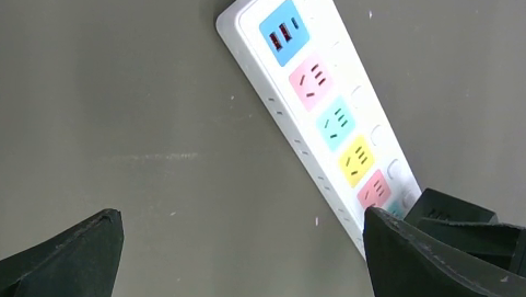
By how much should the gripper move forward to bring its tips level with the white power strip @ (282, 31)?
Around 6.7 inches.
The white power strip @ (282, 31): left or right of the hand?
Right.
